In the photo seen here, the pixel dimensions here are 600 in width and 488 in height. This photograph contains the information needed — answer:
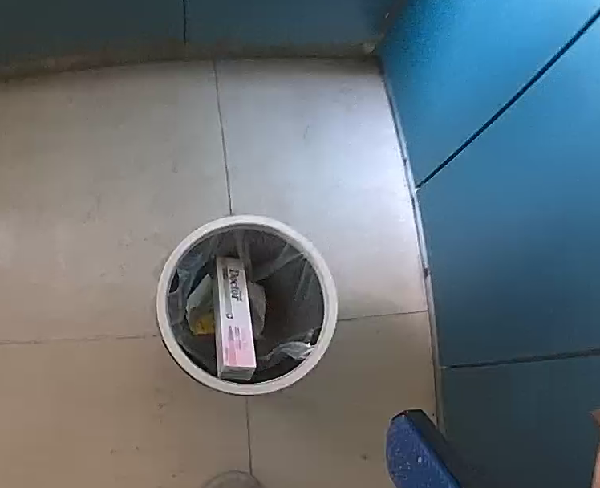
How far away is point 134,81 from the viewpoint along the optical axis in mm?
986

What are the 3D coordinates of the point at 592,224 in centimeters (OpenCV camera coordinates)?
(33.9, -2.6, 49.2)

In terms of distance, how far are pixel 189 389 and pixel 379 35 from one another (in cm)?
81.4

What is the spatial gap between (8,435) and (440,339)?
0.83m

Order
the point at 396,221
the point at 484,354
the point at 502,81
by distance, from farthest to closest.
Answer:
the point at 396,221 → the point at 484,354 → the point at 502,81

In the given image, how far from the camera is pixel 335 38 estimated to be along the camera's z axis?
977mm

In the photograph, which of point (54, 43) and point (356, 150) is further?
point (356, 150)

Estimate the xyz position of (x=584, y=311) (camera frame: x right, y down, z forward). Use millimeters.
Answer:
(341, 71, 508)

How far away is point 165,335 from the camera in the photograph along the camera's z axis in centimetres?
62.0

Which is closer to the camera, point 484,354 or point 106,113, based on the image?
point 484,354

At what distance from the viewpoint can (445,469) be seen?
0.09m

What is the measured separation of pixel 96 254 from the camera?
880 millimetres

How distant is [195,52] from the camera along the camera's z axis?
38.33 inches

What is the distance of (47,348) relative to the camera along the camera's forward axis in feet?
2.67

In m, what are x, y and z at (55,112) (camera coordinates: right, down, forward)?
(-0.509, -0.291, 0.933)

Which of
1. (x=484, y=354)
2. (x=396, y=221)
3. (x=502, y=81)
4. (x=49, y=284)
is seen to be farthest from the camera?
(x=396, y=221)

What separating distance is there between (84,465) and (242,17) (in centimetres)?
89.6

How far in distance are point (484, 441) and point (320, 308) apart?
350 mm

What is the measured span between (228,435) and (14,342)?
44.5cm

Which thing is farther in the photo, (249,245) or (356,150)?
(356,150)

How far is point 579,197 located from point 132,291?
75.5 cm

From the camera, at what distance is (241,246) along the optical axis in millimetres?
737

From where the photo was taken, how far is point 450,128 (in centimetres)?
78.6
